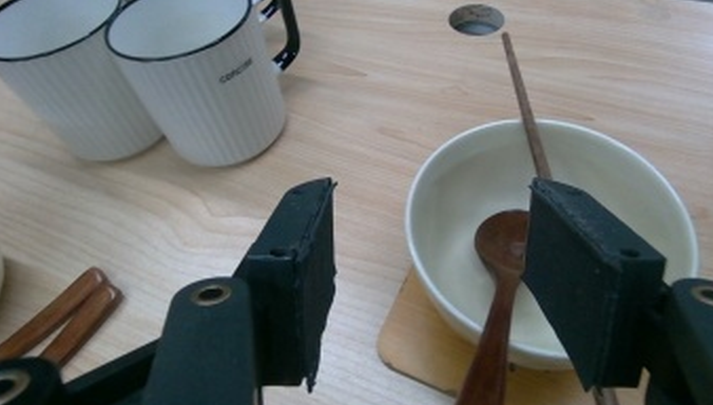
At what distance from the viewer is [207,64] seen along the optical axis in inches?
10.16

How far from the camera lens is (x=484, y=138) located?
0.229m

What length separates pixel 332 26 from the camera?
16.41 inches

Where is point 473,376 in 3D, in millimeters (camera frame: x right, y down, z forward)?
(37, 54, 143)

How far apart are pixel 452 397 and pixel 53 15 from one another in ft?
1.164

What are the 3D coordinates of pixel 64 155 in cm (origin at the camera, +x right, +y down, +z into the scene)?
(-21.9, -3.6, 35.9)

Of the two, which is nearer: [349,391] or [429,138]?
[349,391]

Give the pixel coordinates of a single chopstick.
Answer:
[522,89]

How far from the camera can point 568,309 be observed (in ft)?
0.265

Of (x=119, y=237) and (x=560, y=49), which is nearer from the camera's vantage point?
(x=119, y=237)

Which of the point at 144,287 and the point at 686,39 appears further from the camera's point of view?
the point at 686,39

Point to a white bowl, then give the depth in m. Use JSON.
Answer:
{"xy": [598, 178], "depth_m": 0.223}

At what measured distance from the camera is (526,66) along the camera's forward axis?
13.85 inches

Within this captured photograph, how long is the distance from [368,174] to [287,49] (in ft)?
0.410

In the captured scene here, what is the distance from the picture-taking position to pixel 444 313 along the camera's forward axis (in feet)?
0.602

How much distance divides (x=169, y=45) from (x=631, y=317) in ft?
1.050

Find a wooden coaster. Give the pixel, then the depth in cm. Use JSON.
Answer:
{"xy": [420, 336], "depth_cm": 23.6}

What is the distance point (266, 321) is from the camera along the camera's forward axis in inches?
2.99

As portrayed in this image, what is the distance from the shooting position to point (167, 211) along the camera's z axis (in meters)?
0.312

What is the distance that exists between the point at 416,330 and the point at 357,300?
37 millimetres

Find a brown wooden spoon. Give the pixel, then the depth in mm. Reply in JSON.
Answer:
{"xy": [498, 247], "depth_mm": 223}
